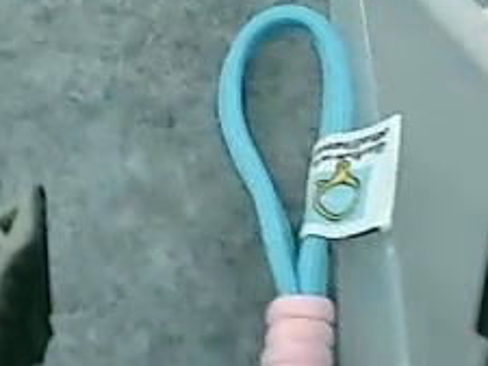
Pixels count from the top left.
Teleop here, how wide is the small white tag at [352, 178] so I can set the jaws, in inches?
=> About 0.9 in.
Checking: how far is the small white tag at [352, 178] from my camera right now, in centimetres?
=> About 23.7 cm.
